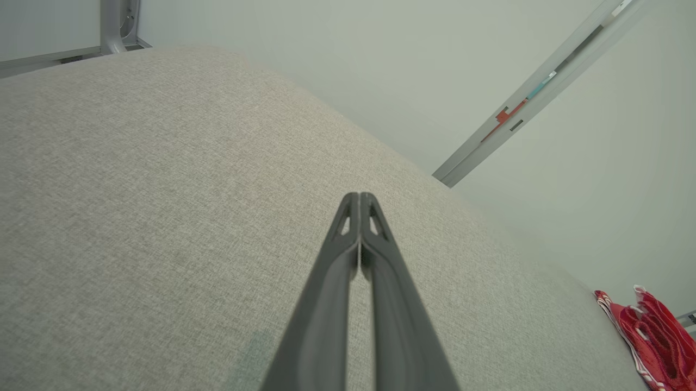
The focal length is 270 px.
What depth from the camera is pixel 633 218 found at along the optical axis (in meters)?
0.717

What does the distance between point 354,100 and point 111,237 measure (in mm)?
642

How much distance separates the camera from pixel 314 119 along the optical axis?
36.7cm

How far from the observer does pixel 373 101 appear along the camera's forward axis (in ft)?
2.329

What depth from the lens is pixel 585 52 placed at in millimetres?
548

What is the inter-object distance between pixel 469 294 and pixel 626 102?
0.658 metres

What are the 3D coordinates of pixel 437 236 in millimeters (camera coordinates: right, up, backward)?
(108, -61, -319)

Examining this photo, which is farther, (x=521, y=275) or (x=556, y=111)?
(x=556, y=111)

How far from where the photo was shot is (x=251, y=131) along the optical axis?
0.912ft

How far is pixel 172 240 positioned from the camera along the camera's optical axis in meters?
0.171

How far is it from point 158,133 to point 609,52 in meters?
0.812

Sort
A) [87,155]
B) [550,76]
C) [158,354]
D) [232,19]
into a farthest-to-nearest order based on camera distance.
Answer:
1. [232,19]
2. [550,76]
3. [87,155]
4. [158,354]

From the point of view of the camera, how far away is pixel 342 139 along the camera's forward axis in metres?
0.366

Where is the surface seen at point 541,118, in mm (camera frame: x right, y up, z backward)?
(469, 164, -638)

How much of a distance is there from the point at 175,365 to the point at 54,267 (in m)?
0.082

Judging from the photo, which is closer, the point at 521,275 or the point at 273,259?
the point at 273,259

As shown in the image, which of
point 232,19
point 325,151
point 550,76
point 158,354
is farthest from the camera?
point 232,19

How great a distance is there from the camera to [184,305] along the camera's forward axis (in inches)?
5.97

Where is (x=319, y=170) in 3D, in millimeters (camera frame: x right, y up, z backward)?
(-30, 16, -288)

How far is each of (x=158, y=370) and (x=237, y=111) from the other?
24.1cm

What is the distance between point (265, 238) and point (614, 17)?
0.767 meters

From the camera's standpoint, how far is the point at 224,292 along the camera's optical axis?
0.166 m
